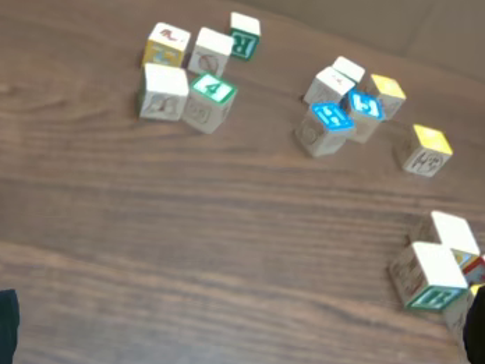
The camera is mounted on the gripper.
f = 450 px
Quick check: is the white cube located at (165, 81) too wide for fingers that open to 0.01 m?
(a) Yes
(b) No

(a)

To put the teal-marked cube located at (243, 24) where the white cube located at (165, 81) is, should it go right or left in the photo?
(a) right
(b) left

(b)

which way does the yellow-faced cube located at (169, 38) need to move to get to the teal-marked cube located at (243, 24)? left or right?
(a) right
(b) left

(a)

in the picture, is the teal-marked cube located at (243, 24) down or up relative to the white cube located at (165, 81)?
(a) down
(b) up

(b)

